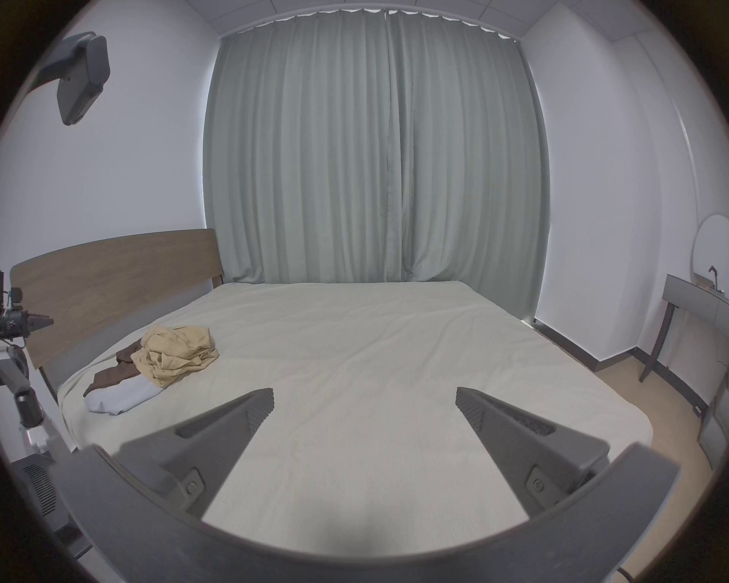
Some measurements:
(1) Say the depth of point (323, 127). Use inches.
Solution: 44.5 in
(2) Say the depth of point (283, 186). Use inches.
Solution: 49.3 in
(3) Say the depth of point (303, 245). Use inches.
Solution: 56.3 in
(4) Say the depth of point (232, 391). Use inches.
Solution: 16.9 in
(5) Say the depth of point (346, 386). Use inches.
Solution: 18.3 in
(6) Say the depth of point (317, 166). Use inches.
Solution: 48.2 in
